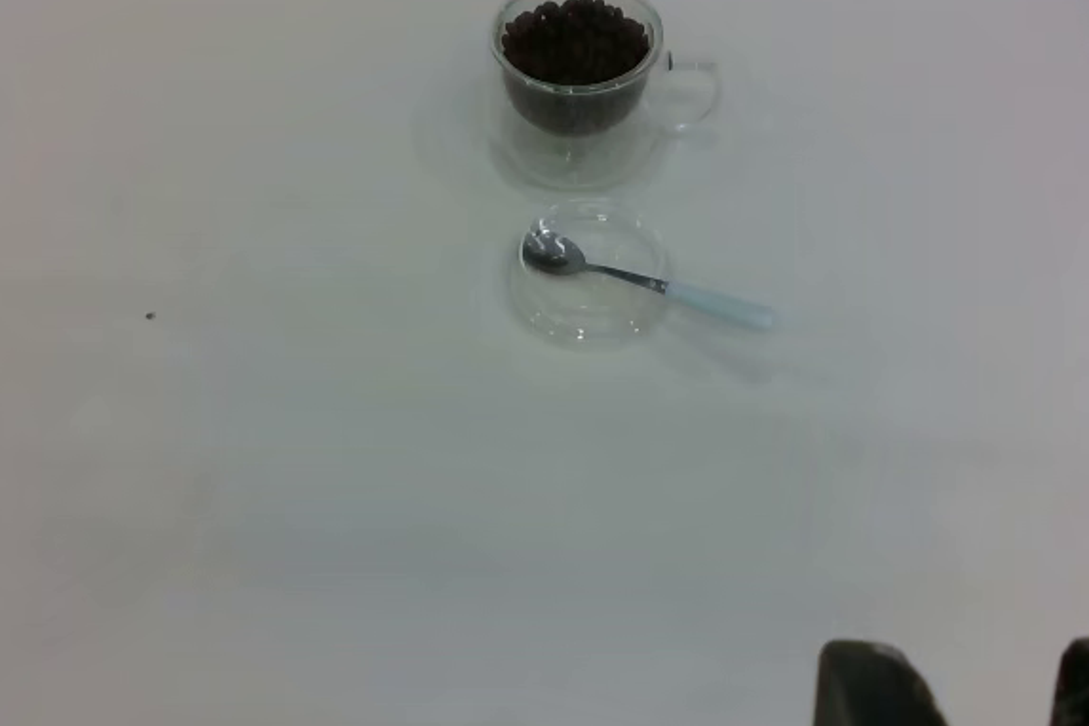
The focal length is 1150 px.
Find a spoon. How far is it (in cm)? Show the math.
Pixel: (552, 253)
Opposite edges: (523, 239), (763, 330)
Apparent size = √((763 − 523)² + (330 − 239)²) = 257 px
Actual size ≈ 13.2 cm
Depth = focal length × actual size ÷ apparent size = 1150 × 13.2 ÷ 257 = 59.1 cm
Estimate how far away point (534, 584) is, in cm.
50.2
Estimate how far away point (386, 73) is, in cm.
67.5
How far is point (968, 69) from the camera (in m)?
0.672
